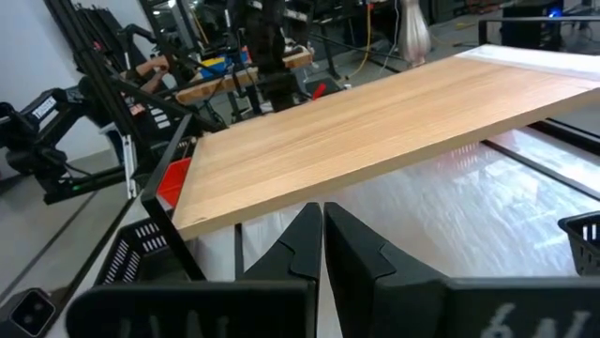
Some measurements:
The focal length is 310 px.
If the robot picked up the black slotted basket @ column 579, row 225, which horizontal direction would it need to carry it to reach the wood strip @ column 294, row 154? left
Will the fingertips stop short of the black slotted basket @ column 579, row 225 if the gripper is pushed forward 50 mm? (yes/no) yes
Approaching the black slotted basket @ column 579, row 225: gripper up or down in frame? down
Regarding the picture, is the black slotted basket @ column 579, row 225 down or up from the wood strip? down
